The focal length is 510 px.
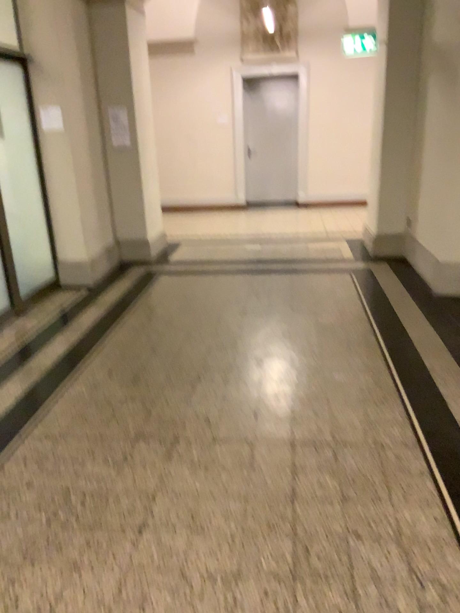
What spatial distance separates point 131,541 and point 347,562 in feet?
2.74

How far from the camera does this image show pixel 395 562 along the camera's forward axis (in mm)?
1874

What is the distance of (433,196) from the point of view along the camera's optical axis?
16.0 feet

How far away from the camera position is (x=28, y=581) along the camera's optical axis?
187cm

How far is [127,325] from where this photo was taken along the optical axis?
441cm

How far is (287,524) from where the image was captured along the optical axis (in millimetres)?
2084

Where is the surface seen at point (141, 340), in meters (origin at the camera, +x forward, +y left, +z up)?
(4.09, 0.70, -0.32)

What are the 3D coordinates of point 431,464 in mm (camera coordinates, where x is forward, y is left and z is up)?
(2393, -947, -772)

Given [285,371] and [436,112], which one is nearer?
[285,371]

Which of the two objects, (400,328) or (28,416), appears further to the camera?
(400,328)

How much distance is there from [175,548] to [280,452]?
77cm

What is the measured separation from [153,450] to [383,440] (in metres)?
1.18

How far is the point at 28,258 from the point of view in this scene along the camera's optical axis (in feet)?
15.3

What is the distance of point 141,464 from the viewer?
2.51 metres

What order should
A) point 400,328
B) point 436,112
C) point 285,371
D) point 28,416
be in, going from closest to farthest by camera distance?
point 28,416 → point 285,371 → point 400,328 → point 436,112

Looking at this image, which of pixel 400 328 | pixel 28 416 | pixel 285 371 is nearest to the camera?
pixel 28 416

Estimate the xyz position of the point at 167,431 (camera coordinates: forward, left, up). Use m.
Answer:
(2.79, 0.33, -0.72)

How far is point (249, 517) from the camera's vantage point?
7.00 feet

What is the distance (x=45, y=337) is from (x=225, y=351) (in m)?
1.58

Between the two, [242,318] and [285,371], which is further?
[242,318]

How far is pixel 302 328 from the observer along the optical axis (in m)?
4.17

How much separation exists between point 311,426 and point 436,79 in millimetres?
3684

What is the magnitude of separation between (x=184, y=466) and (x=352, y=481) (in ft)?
2.60
